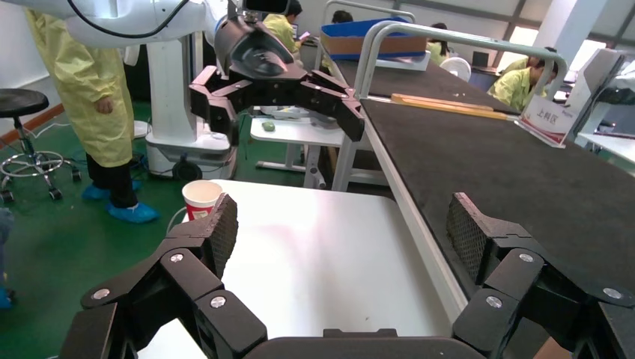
[request] Tell me how far it is between the point at [28, 206] and the point at [323, 309]. In cm, please. Number only.
[reply] 198
[request] What's the 3D distance the point at [611, 28] to the point at [423, 63], in cm? Number only.
[reply] 346
[request] how far between the point at [490, 136] and the point at [254, 149]
In cm, please. Number only.
[reply] 203
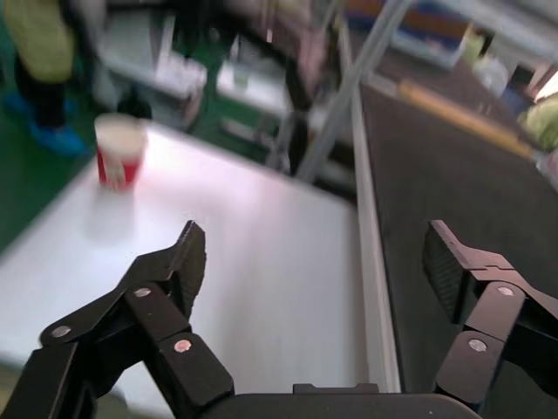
[request] Tell me how far it is between the point at [392, 71] and the point at [22, 133]. In cm, please. Number only.
[reply] 160
[request] What's the 3D distance the point at [429, 333] to the point at [467, 127], in cm? Number only.
[reply] 63
[request] how far between the point at [257, 355] and the point at [333, 147]
In cm, please. Number only.
[reply] 68
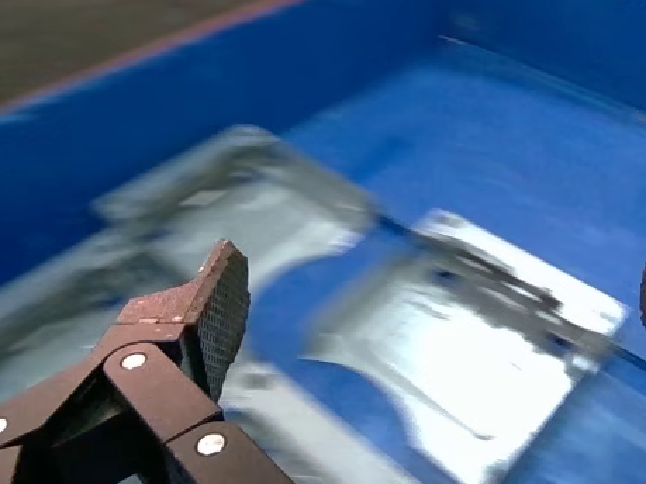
[request] Tell me how far it is between the point at [466, 116] and the point at [268, 353]. In cm, please. Number only.
[reply] 23
[request] What's the 3D distance the point at [0, 33] to the point at [566, 203], in cm? Number only.
[reply] 57
[request] how far between the point at [78, 390] and the point at [515, 342]
In cm, please. Number only.
[reply] 21
